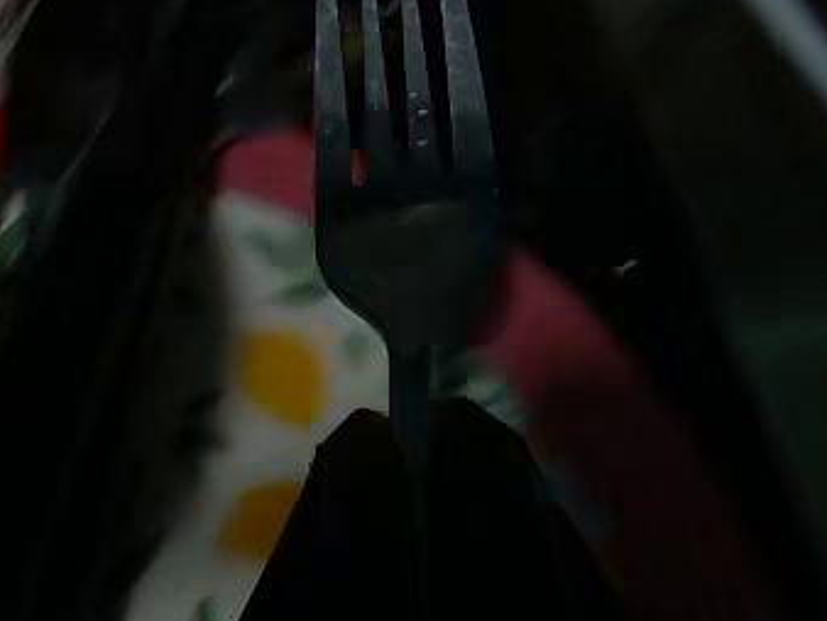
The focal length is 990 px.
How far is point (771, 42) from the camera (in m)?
0.294
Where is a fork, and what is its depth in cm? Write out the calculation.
Pixel: (412, 245)
Edges: (320, 270), (503, 251)
Size in the image = √((503 - 320)² + (270 - 251)²) = 184 px
Physical size ≈ 2.5 cm
Distance from the camera = focal length · physical size / size in the image = 990 · 2.5 / 184 = 13.5 cm
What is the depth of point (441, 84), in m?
0.154
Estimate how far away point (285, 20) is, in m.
0.215
